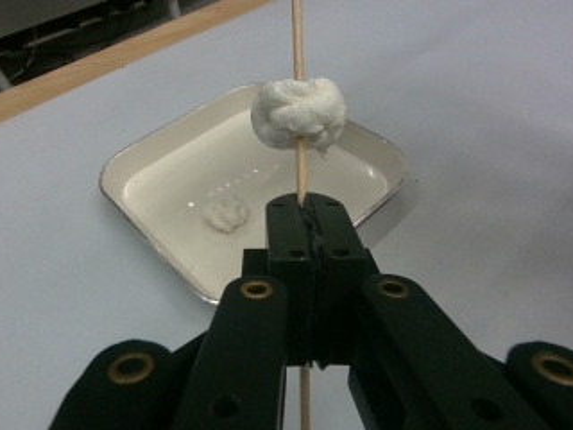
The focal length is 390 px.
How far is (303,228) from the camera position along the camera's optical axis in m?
0.094

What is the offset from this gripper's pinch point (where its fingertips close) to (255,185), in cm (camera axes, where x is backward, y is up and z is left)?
(-13.7, 2.6, 2.4)

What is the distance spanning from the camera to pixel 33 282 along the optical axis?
0.685 feet

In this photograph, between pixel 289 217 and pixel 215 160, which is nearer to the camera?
pixel 289 217

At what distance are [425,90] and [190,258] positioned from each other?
0.231 m

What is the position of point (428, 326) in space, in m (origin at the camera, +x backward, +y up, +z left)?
(-0.065, -0.018, -0.023)

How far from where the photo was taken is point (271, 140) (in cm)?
14.0

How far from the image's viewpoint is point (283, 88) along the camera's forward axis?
0.129 metres

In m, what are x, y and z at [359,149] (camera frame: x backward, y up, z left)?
(-0.259, 0.043, -0.047)

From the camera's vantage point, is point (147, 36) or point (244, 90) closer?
point (244, 90)

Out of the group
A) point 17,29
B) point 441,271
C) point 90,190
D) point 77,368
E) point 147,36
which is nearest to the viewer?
point 77,368

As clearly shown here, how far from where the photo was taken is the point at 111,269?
21.3cm

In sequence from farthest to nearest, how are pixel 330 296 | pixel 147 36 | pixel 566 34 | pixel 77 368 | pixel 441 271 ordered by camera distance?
pixel 147 36, pixel 566 34, pixel 441 271, pixel 77 368, pixel 330 296

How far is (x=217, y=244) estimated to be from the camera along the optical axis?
0.722 ft

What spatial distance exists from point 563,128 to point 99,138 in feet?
1.111

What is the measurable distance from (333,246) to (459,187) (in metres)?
0.192

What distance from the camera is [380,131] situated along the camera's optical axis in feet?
0.933

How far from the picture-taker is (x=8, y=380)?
0.174 m

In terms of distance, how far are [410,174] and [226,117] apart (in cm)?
14.0

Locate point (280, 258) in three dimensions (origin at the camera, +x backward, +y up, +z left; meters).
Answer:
(-0.080, -0.009, 0.001)

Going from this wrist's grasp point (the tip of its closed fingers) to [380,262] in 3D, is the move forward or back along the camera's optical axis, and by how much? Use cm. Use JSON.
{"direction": "forward", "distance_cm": 9.9}

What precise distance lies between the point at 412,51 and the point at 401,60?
0.020 meters

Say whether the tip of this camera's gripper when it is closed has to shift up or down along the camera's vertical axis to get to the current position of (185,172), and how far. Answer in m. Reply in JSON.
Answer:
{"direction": "up", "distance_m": 0.035}

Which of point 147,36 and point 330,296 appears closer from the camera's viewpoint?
point 330,296

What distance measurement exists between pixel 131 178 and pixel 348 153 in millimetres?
147

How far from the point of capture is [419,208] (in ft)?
0.777

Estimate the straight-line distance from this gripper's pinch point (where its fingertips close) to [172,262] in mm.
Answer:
107
